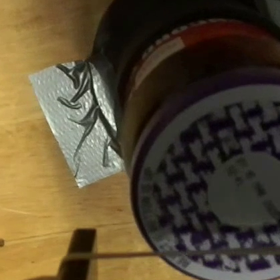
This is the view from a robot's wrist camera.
Operator: So how far away from us is the spot at <211, 270> in this picture? Use millimeters. Number only.
Robot: 150
Operator: From where this photo was taken, how far away is the spot at <36, 107>? Use millimeters. Number only.
Robot: 268
Operator: camera to the spot at <149, 178> distance pls
Use millimeters. Number only.
Robot: 139
Operator: The spot at <231, 163> — depth? Use millimeters. Number only.
Robot: 137
Operator: Camera-to-spot at <188, 210> range? Use millimeters. Number only.
Robot: 143
Operator: Find the distance between the spot at <197, 49> and the camera. Use millimeters. Number only.
Robot: 154
Operator: At what distance from the camera does the spot at <143, 180> appear? Use millimeters. Number only.
Robot: 140
